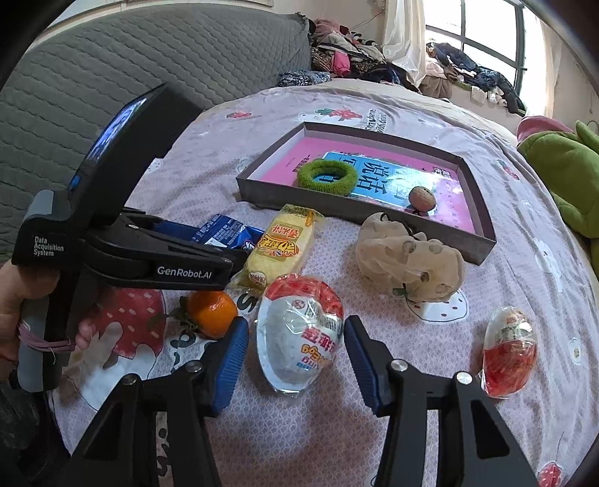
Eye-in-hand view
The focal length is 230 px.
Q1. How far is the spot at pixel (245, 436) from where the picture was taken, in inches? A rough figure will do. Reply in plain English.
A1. The spot at pixel (245, 436) appears at a camera distance of 4 inches.

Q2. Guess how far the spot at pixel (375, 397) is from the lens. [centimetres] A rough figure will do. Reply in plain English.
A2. The distance from the camera to the spot at pixel (375, 397) is 7 centimetres.

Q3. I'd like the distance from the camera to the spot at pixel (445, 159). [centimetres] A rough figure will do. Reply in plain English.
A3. The depth of the spot at pixel (445, 159) is 31 centimetres.

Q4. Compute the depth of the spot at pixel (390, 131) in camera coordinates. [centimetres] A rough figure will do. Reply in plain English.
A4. The spot at pixel (390, 131) lies at roughly 42 centimetres from the camera.

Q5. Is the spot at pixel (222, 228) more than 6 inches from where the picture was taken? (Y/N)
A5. Y.

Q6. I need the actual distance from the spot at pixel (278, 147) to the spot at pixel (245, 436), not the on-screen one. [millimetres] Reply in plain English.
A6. The 3D distance between the spot at pixel (278, 147) and the spot at pixel (245, 436) comes to 357 millimetres.

